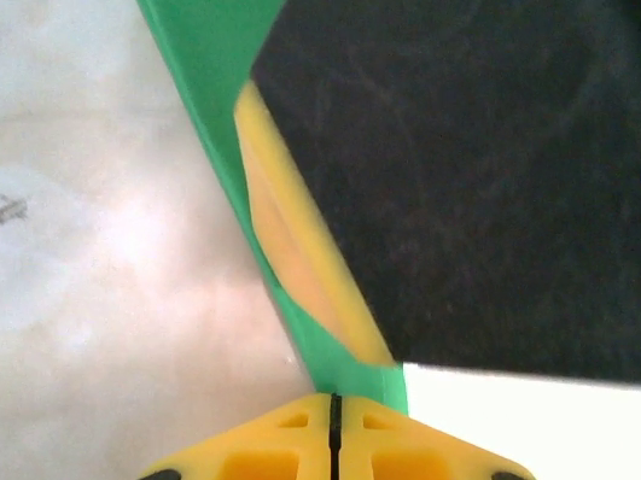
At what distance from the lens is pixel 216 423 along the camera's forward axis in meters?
0.090

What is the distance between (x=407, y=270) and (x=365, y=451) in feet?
0.115

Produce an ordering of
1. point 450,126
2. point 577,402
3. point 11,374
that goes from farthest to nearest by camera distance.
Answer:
1. point 577,402
2. point 11,374
3. point 450,126

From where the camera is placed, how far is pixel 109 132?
3.47 inches

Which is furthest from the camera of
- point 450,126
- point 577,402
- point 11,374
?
point 577,402

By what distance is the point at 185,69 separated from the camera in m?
0.090

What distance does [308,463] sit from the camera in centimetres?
6.6

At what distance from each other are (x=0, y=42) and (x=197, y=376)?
0.069m

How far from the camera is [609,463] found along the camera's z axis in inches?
4.30

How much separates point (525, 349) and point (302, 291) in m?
0.034

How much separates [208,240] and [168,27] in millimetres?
40

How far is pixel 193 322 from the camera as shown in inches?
3.55

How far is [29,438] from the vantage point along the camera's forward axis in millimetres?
83

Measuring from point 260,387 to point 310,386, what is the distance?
0.40 inches

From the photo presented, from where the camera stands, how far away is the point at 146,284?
0.291 feet

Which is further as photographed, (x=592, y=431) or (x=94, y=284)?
(x=592, y=431)

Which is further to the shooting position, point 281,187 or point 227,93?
point 227,93

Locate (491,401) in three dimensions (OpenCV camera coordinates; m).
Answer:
(0.038, 0.036, 0.103)

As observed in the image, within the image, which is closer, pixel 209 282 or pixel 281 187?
pixel 281 187

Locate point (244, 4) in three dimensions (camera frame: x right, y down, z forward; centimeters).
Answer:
(-1.5, -4.5, 9.2)

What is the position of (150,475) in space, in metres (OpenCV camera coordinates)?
(-0.023, 0.032, 0.063)

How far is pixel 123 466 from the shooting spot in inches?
3.41

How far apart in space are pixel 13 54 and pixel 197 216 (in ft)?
0.139
